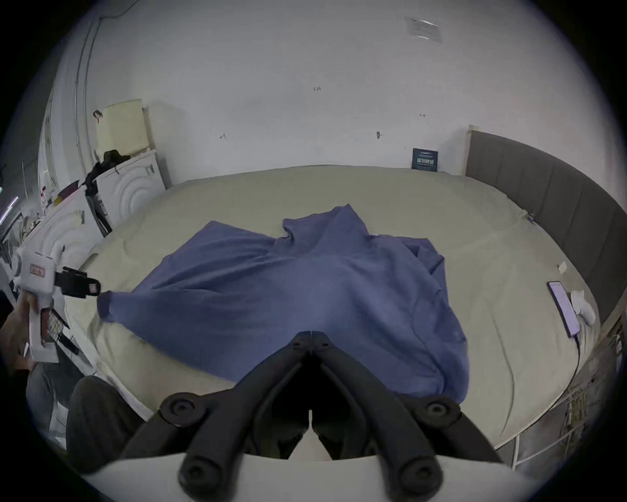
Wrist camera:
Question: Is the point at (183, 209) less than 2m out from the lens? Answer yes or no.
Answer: yes

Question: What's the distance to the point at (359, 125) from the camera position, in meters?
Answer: 0.892m

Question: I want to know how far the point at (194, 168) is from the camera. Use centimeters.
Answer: 113.9cm

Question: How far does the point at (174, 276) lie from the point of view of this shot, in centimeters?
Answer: 24.0cm

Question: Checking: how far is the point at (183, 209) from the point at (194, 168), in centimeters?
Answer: 77.4cm

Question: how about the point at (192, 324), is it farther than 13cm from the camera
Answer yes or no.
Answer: yes

